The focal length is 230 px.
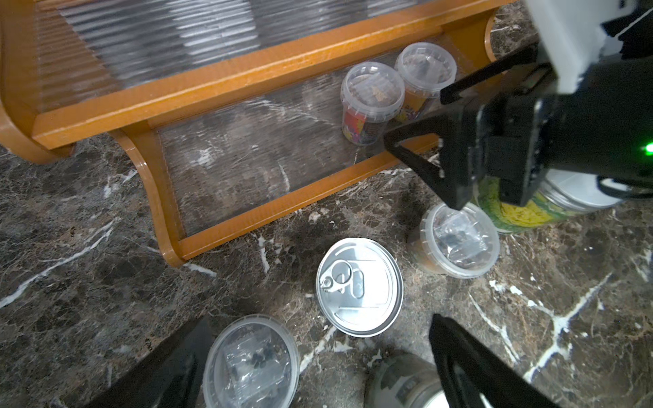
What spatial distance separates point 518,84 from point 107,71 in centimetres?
24.2

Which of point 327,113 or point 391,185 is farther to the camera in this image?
point 327,113

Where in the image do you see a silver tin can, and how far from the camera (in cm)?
[360,286], 19.7 cm

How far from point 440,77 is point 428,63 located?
0.078 ft

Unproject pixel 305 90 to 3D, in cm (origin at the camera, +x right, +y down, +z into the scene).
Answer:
(-2.3, -15.3, 34.9)

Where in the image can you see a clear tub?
(459, 239)

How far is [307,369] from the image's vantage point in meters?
0.222

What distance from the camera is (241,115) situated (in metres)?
0.326

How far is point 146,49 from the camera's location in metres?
0.153

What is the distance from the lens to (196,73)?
0.461 ft

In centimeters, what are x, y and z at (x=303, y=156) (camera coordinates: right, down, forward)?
(-2.3, -5.2, 30.7)

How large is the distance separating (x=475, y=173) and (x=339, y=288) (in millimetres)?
130

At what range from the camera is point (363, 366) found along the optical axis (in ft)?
0.740

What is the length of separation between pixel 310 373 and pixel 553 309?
0.900 ft

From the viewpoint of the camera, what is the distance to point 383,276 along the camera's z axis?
200 mm

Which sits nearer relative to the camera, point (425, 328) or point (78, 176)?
point (425, 328)

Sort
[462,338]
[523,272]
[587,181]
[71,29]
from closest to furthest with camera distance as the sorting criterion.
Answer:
[462,338], [71,29], [587,181], [523,272]

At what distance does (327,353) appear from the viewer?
0.228 meters

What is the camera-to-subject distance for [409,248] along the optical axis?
26.0 centimetres
